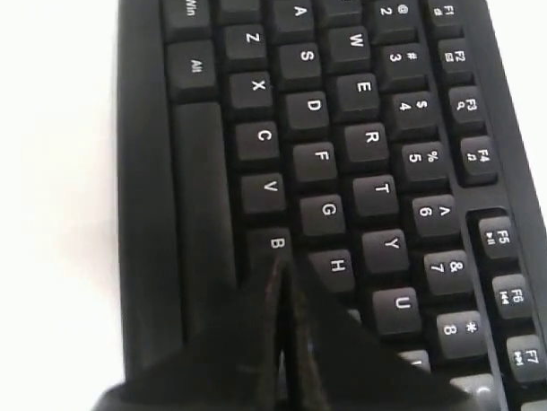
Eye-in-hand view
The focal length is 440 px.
**Question:** is the spot at (22, 48) behind the spot at (492, 406) depth-wise
**Answer:** Yes.

**Question:** Now find how far the spot at (252, 211) is from the keyboard at pixel (351, 143). I need it in meters.
**Answer:** 0.042 m.

**Question:** Based on this photo, what's the distance between the spot at (492, 406) and the spot at (473, 310)? I need it in meters.
**Answer:** 0.028 m.

